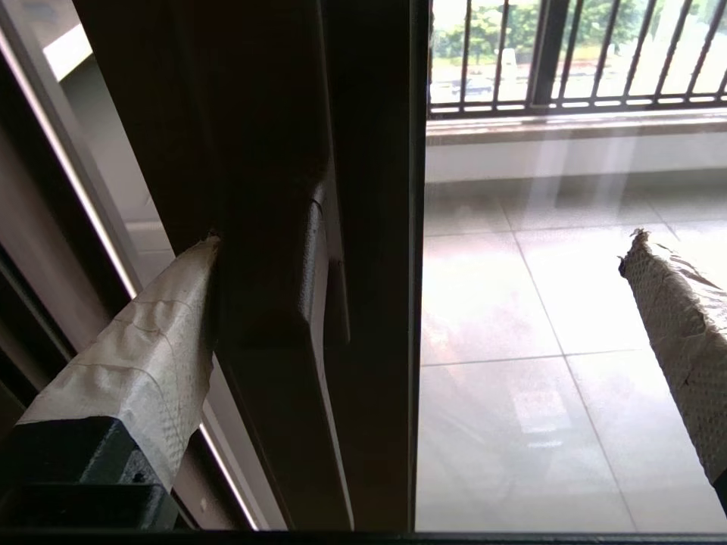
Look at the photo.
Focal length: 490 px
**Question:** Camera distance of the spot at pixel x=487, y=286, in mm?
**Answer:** Its depth is about 1598 millimeters.

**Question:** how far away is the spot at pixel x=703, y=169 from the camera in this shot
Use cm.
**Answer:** It's about 181.3 centimeters away.

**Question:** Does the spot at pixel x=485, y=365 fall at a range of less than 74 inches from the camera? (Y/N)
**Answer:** Y

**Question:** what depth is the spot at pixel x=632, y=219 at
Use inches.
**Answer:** Roughly 67.7 inches from the viewpoint.

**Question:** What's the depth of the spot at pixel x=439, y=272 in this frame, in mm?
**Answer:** The spot at pixel x=439, y=272 sits about 1659 millimeters away.

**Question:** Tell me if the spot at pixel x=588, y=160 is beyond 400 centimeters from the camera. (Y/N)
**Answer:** N

